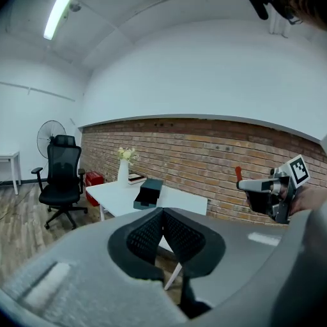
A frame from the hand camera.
Find which of the point at (183, 124) and the point at (82, 147) lies farther from the camera.
point at (82, 147)

Find which of the point at (171, 192) and the box at (148, 192) lies farther from the camera.
point at (171, 192)

Find which of the point at (109, 106) and the point at (83, 158) lies farther from the camera.
point at (83, 158)

What's the z-distance of the point at (182, 80) from the camera? In centimetres, please.
71.7

I'm checking: the point at (225, 184) further than 30cm from the camera? (yes/no)
Yes

Between the box at (148, 192) and the point at (171, 192), what's the distance? In centimetres, please.
23.0

Compute the norm of the vector from the point at (82, 147) to the point at (83, 158). In centimetres, please.
35.8

